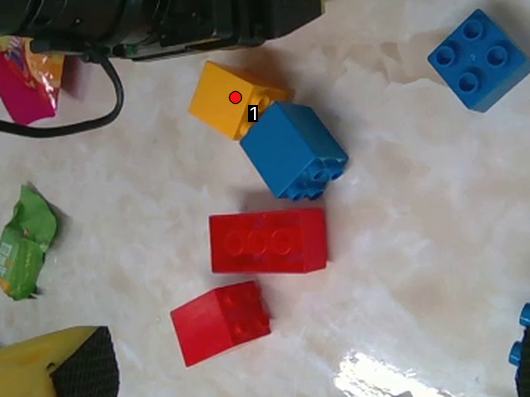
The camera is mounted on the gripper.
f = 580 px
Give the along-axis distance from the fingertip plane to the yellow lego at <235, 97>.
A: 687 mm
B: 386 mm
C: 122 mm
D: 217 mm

D

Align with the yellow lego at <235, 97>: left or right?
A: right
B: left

B

